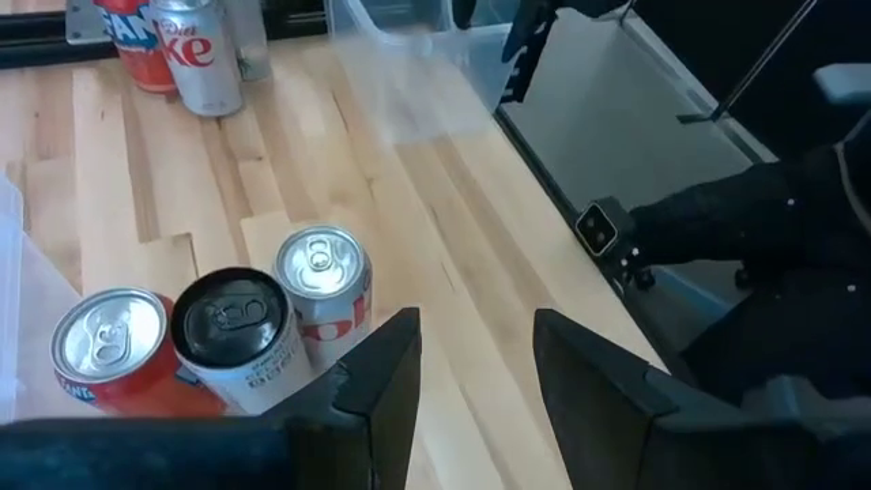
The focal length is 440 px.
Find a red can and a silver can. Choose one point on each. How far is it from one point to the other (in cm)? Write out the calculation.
Red can: pixel (128, 21), depth ≈ 42.2 cm
Silver can: pixel (195, 38), depth ≈ 41.2 cm
Difference in the image plane ≈ 7.3 cm
Depth difference = 42.2 - 41.2 = 1.0 cm
Distance = √(difference in the image plane² + depth difference²) = √(7.3² + 1.0²) = 7.4 cm
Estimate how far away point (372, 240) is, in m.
0.43
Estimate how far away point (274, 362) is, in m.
0.22
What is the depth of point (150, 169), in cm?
43.9
